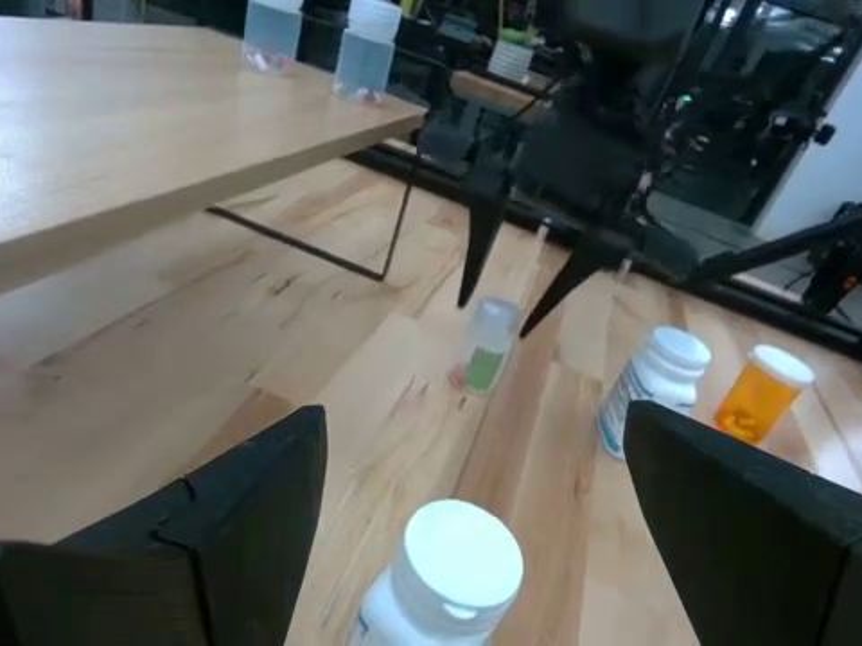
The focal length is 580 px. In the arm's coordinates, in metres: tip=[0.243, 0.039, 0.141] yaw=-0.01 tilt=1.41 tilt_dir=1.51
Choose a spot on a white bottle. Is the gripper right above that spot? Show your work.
White bottle: pixel (439, 598)
Going straight down, the gripper lands: below the image
Offset right in the image ≈ 0.018 m
Offset up in the image ≈ 0.020 m
Image right, in the arm's axes = (cos(yaw), sin(yaw)) = (cos(-0.01), sin(-0.01)) = (1.000, -0.010)
Image up, in the arm's axes = (-sin(yaw), cos(yaw)) = (0.010, 1.000)
Move = offset right * image right + offset up * image up = 0.018 * (1.000, -0.010) + 0.020 * (0.010, 1.000) = (0.018, 0.020) m
New position = tip + move = (0.243, 0.039) + (0.018, 0.020) = (0.261, 0.059) m
Distance to move = sqrt(0.018^2 + 0.020^2) = 0.027 m
Lined up (within 0.02 m)? 0.027 >= 0.02, so no
